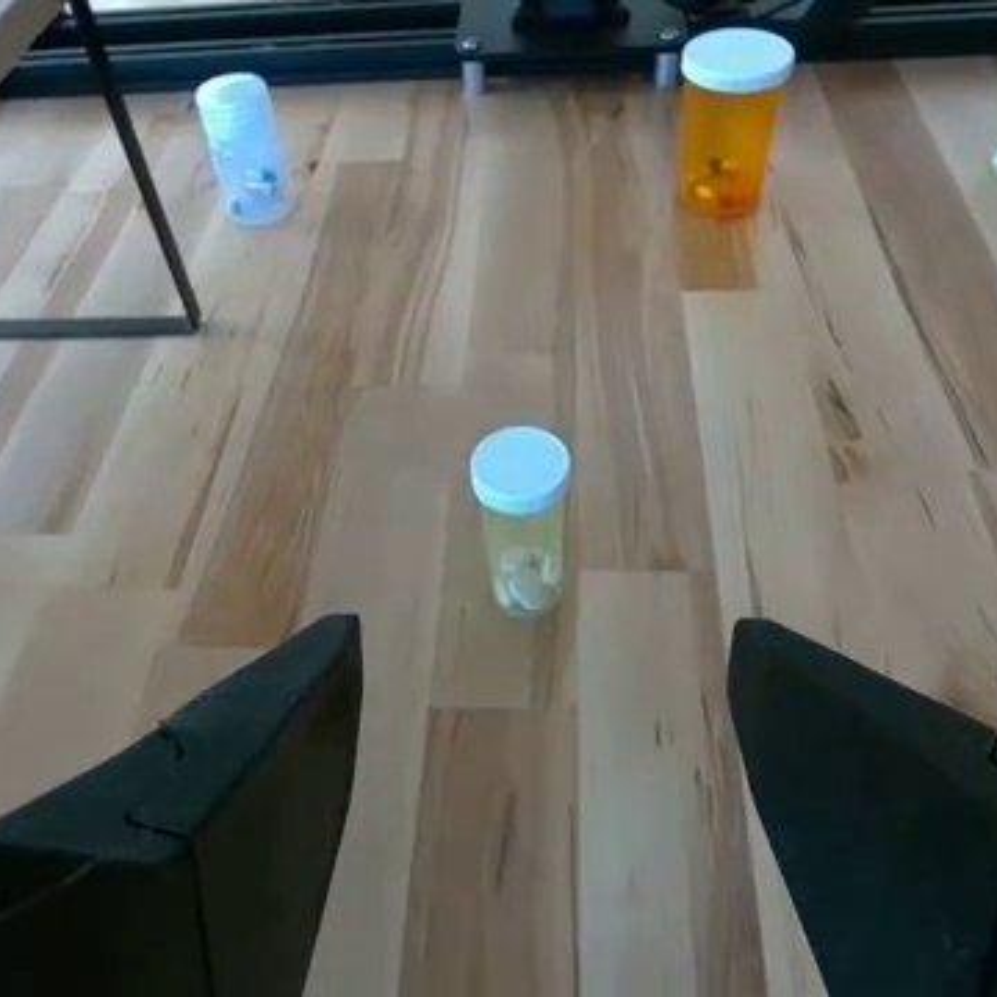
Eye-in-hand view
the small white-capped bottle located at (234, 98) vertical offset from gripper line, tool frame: 3.6 inches up
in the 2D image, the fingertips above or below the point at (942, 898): above
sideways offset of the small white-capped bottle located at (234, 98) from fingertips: 4.8 inches to the left
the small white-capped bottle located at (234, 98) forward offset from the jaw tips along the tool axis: 13.3 inches
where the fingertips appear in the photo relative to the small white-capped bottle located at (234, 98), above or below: below
